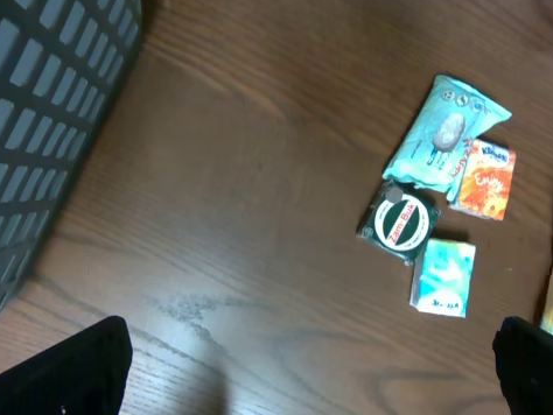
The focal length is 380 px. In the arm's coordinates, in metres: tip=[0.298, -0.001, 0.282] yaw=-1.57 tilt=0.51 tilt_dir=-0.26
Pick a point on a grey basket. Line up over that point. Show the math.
Grey basket: pixel (35, 53)
Going straight down, the gripper lands at: (267, 248)
Error right in the image: about -0.136 m
Error up in the image: about 0.121 m
Image right, in the arm's axes = (cos(yaw), sin(yaw)) = (cos(-1.57), sin(-1.57)) = (0.001, -1.000)
Image up, in the arm's axes = (-sin(yaw), cos(yaw)) = (1.000, 0.001)
Move = error right * image right + error up * image up = -0.136 * (0.001, -1.000) + 0.121 * (1.000, 0.001) = (0.121, 0.136) m
Goal = tip + move = (0.298, -0.001) + (0.121, 0.136) = (0.419, 0.135) m
Distance to move = sqrt(0.121^2 + 0.136^2) = 0.182 m
Already lined up (within 0.02 m)? 0.182 >= 0.02, so no
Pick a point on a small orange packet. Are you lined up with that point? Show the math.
Small orange packet: pixel (482, 199)
Going straight down, the gripper lands at: (267, 248)
Error right in the image: about 0.213 m
Error up in the image: about 0.052 m
Image right, in the arm's axes = (cos(yaw), sin(yaw)) = (cos(-1.57), sin(-1.57)) = (0.001, -1.000)
Image up, in the arm's axes = (-sin(yaw), cos(yaw)) = (1.000, 0.001)
Move = error right * image right + error up * image up = 0.213 * (0.001, -1.000) + 0.052 * (1.000, 0.001) = (0.052, -0.213) m
Goal = tip + move = (0.298, -0.001) + (0.052, -0.213) = (0.350, -0.214) m
Distance to move = sqrt(0.052^2 + (-0.213)^2) = 0.219 m
Lined up (within 0.02 m)? 0.219 >= 0.02, so no
